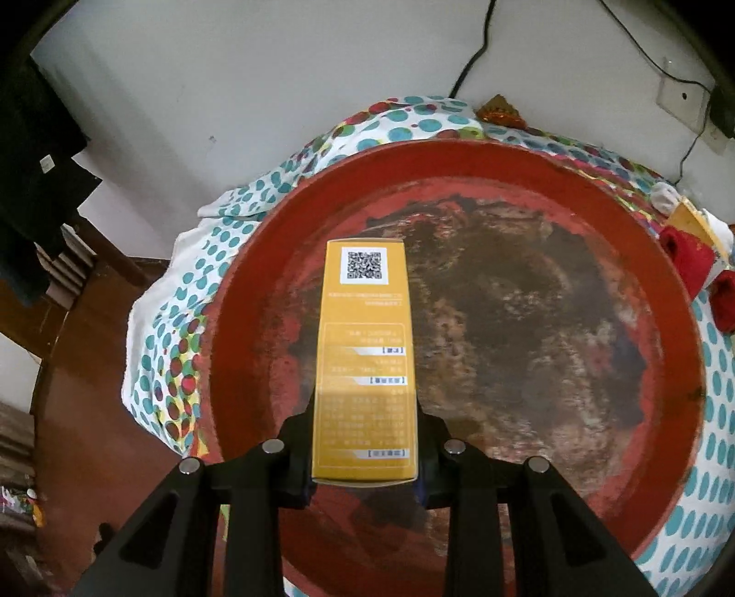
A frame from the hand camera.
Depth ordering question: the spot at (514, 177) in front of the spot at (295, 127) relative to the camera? yes
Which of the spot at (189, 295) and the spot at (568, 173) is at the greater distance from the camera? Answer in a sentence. When the spot at (189, 295) and the spot at (568, 173) are compared by camera distance, the farther is the spot at (189, 295).
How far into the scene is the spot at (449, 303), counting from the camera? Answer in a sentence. In this image, the depth of the spot at (449, 303) is roughly 16.6 cm.
